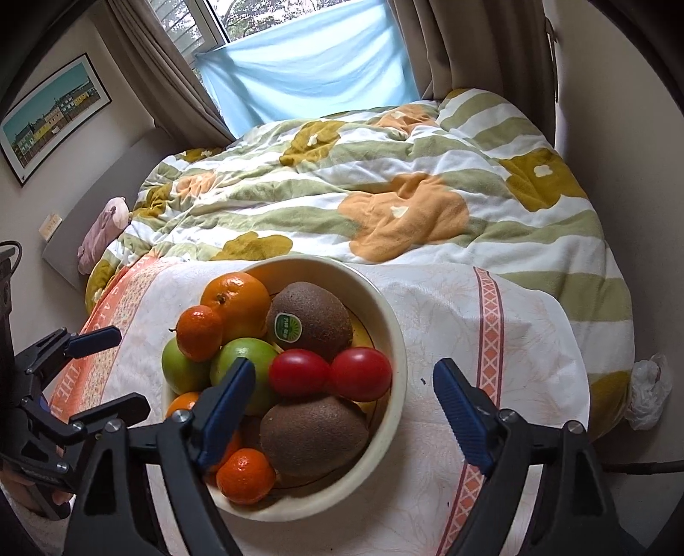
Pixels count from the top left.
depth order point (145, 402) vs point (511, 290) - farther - point (511, 290)
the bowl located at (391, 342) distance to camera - 147mm
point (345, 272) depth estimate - 186mm
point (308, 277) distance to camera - 209mm
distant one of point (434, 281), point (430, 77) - point (430, 77)
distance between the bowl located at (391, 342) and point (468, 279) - 101mm
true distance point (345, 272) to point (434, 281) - 75mm
